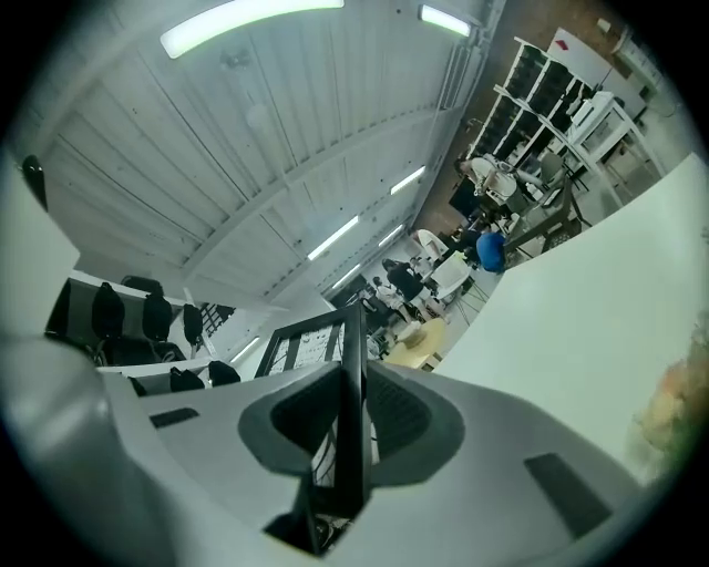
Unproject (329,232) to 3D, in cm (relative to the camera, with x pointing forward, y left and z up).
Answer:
(356.2, 52.3, 109.9)

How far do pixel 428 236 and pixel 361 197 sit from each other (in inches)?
63.84

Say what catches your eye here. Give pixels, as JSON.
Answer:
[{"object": "white table", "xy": [575, 289]}]

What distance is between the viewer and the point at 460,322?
2.288 meters

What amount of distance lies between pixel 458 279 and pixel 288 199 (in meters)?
2.344

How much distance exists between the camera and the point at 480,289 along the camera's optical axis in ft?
8.004

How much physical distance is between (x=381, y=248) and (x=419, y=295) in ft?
8.448

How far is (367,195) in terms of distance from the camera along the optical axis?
3.458 meters

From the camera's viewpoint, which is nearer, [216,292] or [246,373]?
[216,292]

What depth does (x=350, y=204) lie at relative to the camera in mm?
3297

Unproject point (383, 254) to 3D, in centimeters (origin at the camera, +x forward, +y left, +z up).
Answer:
(508.6, -94.0, 86.6)

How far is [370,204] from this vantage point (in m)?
3.878

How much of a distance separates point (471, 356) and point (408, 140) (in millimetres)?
3918

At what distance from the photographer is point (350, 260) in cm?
486.5

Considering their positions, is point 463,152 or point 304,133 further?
point 463,152

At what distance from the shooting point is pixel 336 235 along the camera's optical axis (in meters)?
2.913

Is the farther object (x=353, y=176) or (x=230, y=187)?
(x=353, y=176)

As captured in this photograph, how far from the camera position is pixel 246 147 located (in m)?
1.189
